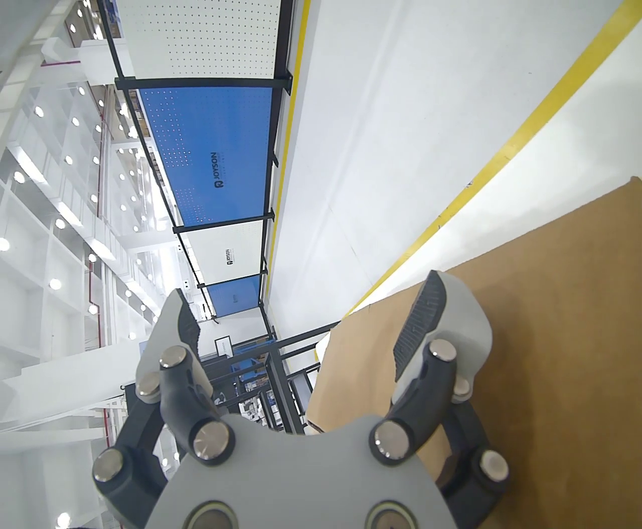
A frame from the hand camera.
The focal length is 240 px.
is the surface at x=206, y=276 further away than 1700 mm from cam yes
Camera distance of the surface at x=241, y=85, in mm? approximately 1723 mm
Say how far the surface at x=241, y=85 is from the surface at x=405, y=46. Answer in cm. approximately 131.3 cm
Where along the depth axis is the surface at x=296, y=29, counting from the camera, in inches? approximately 60.5 in
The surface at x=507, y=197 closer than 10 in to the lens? yes
